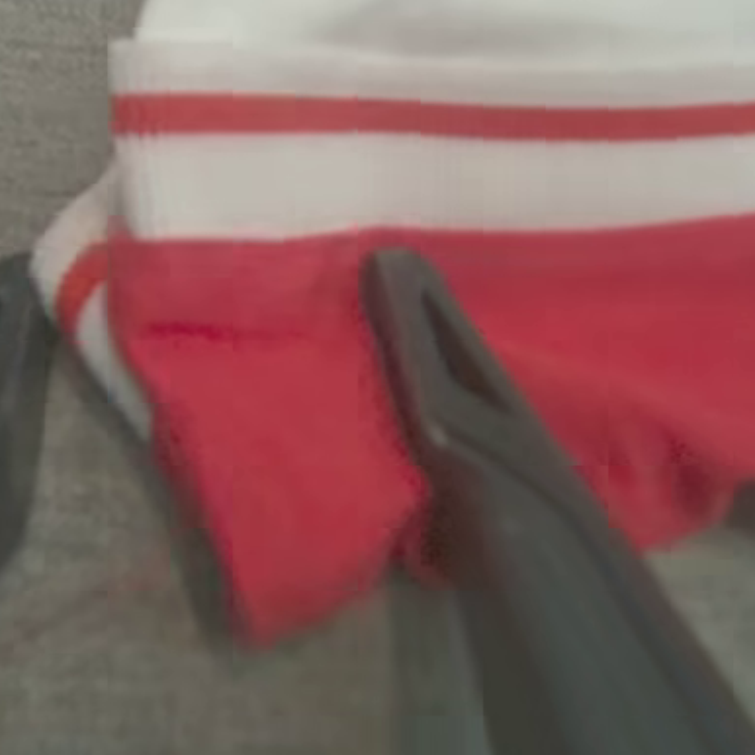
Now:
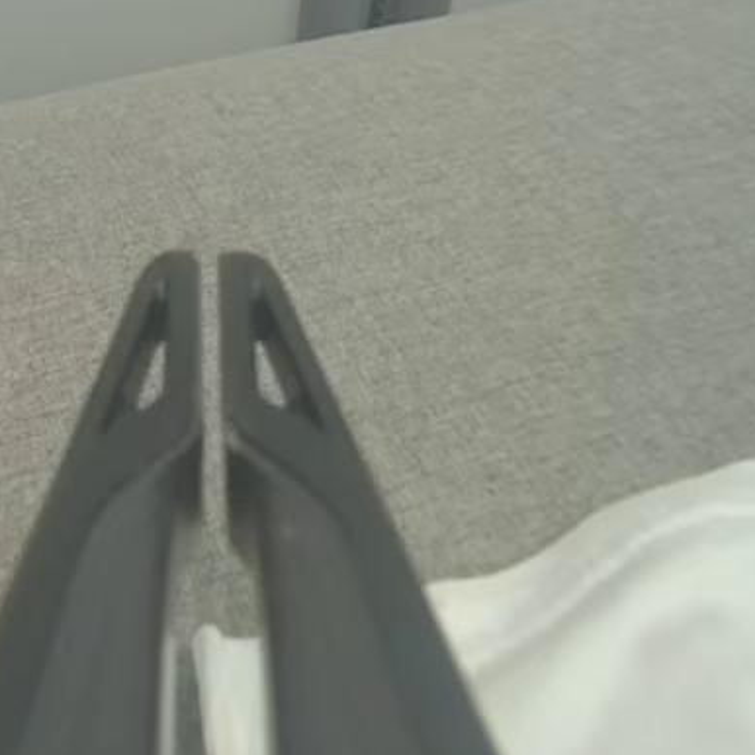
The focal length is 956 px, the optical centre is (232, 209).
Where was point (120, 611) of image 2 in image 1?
on the gripper
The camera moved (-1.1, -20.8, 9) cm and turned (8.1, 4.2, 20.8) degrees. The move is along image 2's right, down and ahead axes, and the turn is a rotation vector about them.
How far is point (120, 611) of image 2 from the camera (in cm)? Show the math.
Match in image 1: it moves with the camera, so can't triangulate
Depth ~ 6.7 cm
